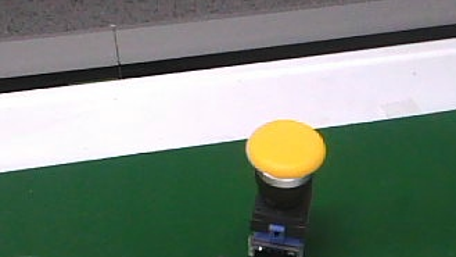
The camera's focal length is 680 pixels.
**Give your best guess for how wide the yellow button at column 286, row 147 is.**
36 mm.

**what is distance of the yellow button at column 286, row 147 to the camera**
316 mm.

